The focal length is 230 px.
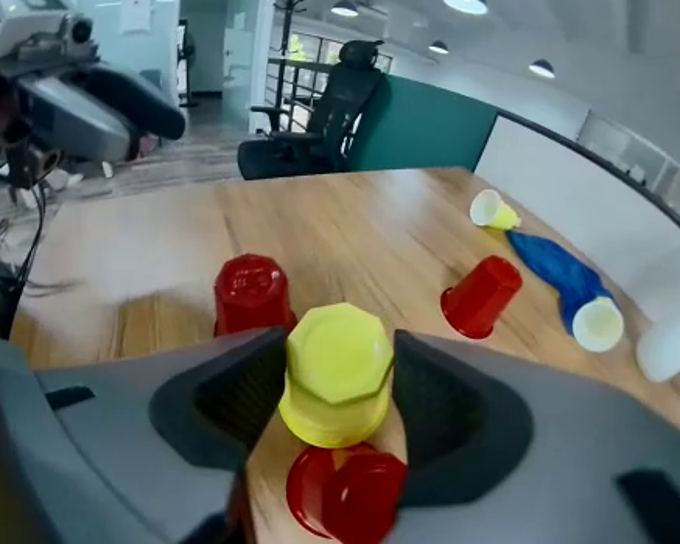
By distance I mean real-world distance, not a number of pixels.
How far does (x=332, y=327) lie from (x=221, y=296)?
0.077 metres

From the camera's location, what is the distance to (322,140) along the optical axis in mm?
912

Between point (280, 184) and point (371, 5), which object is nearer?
point (280, 184)

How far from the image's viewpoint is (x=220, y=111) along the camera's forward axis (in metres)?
3.123

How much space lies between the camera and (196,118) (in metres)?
2.716

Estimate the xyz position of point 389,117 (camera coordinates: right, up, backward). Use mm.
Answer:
(232, 692, -902)

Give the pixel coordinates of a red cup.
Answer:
[349,495]

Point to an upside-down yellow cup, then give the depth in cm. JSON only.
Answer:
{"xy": [336, 370], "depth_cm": 9.7}

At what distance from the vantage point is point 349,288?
263 millimetres

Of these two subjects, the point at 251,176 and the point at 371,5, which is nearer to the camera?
the point at 251,176

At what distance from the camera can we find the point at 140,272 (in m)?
0.211

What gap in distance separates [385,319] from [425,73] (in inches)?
273.82

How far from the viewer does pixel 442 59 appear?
400.9 cm

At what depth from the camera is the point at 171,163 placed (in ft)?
5.734

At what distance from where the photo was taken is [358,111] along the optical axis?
937mm

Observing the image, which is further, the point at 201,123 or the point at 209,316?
the point at 201,123

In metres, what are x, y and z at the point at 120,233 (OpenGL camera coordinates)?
(-0.278, 0.034, -0.233)

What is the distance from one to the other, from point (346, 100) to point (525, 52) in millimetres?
5454

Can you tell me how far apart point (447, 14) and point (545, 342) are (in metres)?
6.881
